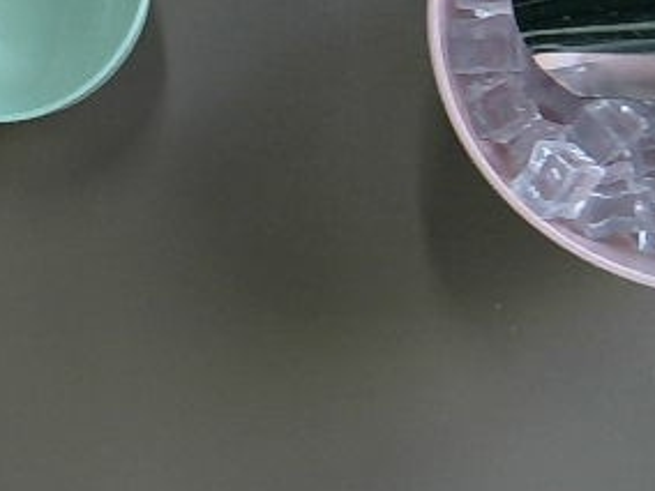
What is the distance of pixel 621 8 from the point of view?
385 mm

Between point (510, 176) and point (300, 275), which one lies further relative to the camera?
point (300, 275)

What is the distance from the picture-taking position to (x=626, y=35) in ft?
1.274

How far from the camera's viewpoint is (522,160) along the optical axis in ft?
1.371

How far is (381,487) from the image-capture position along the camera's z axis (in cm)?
48.0

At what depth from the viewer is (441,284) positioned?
18.95 inches

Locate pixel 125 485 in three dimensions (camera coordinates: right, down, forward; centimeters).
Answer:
(-9.1, 10.8, 48.6)

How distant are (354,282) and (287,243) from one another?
3.4 cm

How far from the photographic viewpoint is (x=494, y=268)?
0.480 meters

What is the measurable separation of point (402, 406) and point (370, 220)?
82mm

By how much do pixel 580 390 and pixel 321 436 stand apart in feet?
0.363

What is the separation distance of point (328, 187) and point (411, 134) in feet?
0.144

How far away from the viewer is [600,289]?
47.8cm

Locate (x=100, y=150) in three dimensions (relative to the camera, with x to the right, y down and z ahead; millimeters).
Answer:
(-106, -44, 493)

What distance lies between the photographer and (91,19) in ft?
1.593

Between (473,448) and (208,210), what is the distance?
154 mm

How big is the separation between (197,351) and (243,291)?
3.4cm

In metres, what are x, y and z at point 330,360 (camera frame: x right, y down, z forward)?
(0.001, 0.051, 0.483)

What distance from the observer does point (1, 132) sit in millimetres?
495

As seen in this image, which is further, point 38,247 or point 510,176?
point 38,247
